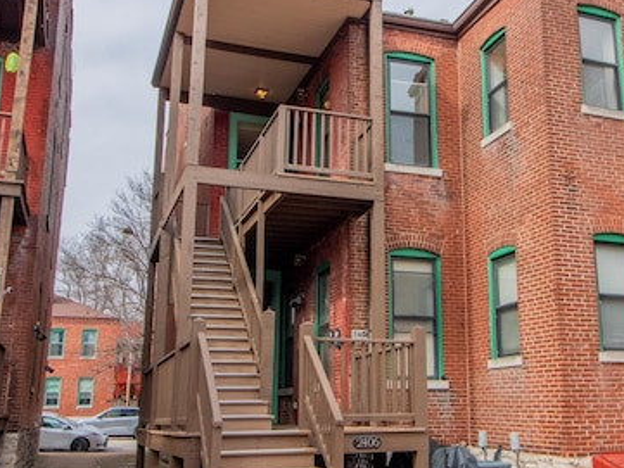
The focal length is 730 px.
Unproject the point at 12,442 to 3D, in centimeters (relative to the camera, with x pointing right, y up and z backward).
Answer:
(-441, -311, -1140)

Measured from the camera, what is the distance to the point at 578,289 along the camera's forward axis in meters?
9.75

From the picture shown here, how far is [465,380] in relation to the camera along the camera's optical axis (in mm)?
11732

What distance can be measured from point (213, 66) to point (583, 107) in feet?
24.1

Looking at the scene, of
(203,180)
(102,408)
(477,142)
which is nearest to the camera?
(203,180)

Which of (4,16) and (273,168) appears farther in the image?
(4,16)

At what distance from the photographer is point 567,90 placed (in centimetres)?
1047

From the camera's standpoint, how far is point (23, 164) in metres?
12.1

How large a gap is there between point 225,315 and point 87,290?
3678 cm

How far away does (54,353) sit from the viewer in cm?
4069

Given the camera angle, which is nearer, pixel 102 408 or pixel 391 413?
pixel 391 413

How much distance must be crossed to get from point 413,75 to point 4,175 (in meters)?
6.79

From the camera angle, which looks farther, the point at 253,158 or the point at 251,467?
the point at 253,158

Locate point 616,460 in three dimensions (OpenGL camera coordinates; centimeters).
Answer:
(387, -289, -893)

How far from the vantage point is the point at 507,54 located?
454 inches

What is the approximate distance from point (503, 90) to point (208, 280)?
19.0 feet

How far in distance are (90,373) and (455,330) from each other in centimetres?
3353

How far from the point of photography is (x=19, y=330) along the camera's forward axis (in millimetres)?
12268

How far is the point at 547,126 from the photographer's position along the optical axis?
10.2 metres

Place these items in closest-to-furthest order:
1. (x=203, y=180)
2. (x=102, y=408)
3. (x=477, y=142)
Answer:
(x=203, y=180) < (x=477, y=142) < (x=102, y=408)

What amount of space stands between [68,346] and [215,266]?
30.9 metres

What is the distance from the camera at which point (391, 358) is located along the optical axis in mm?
9247

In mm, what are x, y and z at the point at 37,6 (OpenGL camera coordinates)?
(-4105, 3443, -11562)
